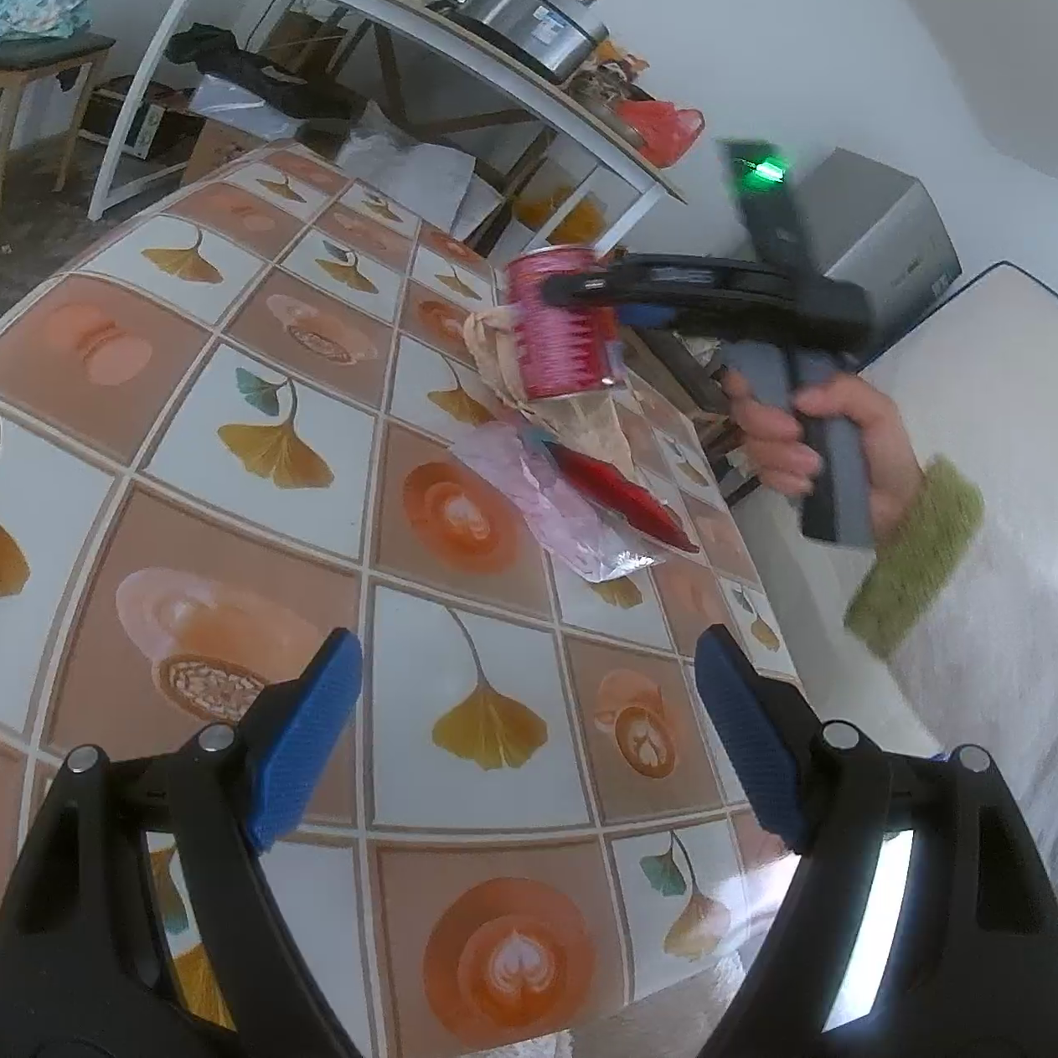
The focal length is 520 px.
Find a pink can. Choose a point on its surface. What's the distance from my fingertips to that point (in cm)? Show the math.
Where the fingertips would meet: pixel (530, 639), depth ≈ 13.1 cm
Pink can: pixel (567, 348), depth ≈ 27.9 cm
Ahead = object depth - fingertip depth = 27.9 - 13.1 = 14.8 cm
Right of the fingertips ≈ 2.0 cm
Down from the fingertips ≈ -12.2 cm
Total distance = sqrt(ahead^2 + right^2 + down^2) = sqrt(14.8^2 + 2.0^2 + (-12.2)^2) = 19.3 cm
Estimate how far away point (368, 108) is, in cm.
109.7
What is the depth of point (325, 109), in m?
0.900
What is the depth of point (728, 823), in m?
0.222
